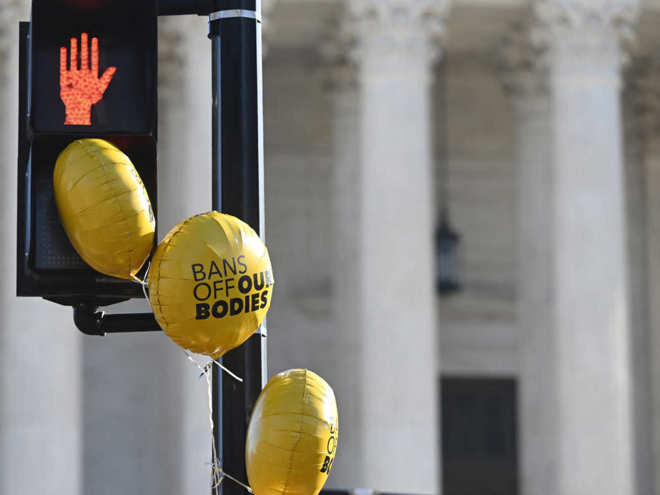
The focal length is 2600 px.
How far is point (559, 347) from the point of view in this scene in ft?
151

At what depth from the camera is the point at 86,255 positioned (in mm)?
11360

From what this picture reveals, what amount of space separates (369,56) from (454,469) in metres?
13.6

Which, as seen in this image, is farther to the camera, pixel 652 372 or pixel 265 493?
pixel 652 372

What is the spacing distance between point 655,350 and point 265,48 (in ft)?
38.8

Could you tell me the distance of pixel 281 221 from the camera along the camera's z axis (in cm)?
5649

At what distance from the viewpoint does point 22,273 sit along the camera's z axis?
1127 centimetres

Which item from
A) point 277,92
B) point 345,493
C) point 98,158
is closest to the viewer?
point 98,158

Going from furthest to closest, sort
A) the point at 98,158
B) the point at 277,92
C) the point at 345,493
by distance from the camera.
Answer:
the point at 277,92 → the point at 345,493 → the point at 98,158

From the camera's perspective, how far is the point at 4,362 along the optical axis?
43.0m

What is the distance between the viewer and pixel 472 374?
188ft

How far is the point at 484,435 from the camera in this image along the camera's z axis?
190ft

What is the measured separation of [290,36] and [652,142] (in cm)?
940

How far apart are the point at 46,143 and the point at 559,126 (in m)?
36.4

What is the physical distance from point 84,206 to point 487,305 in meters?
46.5

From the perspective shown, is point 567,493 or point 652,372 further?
point 652,372

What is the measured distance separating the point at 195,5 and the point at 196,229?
1400 millimetres

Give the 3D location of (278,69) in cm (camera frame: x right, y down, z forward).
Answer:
(-112, -389, 5676)

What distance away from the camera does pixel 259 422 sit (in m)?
11.9

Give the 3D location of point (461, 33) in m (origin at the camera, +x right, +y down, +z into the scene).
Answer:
(2.70, -4.40, 53.65)

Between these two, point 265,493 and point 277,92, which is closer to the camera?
point 265,493

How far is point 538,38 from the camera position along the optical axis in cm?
4851

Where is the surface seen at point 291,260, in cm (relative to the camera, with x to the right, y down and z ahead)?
(-84, 29, 5634)
